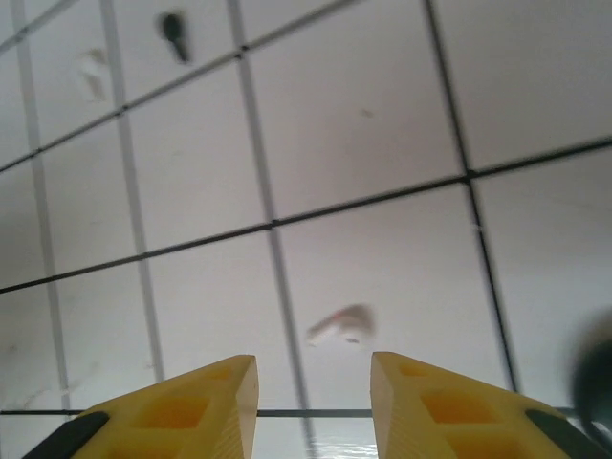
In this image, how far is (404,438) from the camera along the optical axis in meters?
0.061

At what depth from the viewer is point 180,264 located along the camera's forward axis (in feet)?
0.760

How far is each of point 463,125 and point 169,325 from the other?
19.9 cm

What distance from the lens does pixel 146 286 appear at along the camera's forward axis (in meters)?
0.244

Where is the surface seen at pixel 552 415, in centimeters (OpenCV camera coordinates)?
(4.0, 3.0, 6.1)

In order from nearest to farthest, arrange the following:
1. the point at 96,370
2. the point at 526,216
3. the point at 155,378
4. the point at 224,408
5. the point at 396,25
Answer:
the point at 224,408, the point at 526,216, the point at 396,25, the point at 155,378, the point at 96,370

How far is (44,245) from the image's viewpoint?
0.291m

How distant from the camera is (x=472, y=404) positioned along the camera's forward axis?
6.8 centimetres

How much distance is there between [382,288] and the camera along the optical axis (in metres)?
0.179

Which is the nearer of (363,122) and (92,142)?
(363,122)

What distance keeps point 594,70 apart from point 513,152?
0.132ft

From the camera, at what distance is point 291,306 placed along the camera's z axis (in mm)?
199

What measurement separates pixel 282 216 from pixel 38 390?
0.836 ft

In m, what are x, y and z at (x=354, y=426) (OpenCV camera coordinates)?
(0.024, 0.094, 0.184)

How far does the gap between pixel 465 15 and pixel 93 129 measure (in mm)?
245

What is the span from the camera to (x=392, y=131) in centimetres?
17.7

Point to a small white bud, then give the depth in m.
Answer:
(342,325), 0.187 m

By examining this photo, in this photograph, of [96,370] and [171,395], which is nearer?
[171,395]
